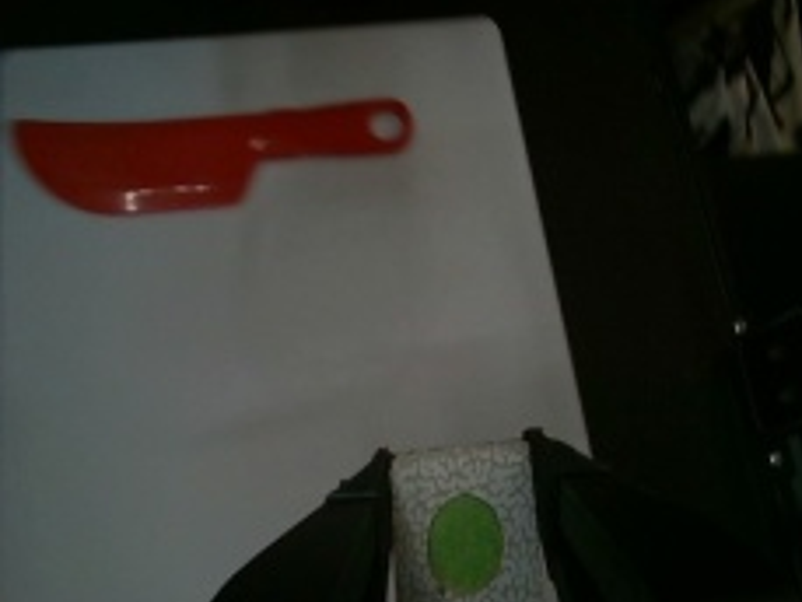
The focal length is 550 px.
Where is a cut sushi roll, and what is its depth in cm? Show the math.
Location: (467, 551)
Edge pixels: (398, 550), (538, 538)
Size in pixels = √((538 - 398)² + (550 - 538)²) = 141 px
Real size ≈ 3.1 cm
Distance = focal length · real size / size in pixels = 550 · 3.1 / 141 = 12.1 cm
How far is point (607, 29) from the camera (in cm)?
33.2
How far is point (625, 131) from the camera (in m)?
0.320
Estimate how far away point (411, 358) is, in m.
0.274
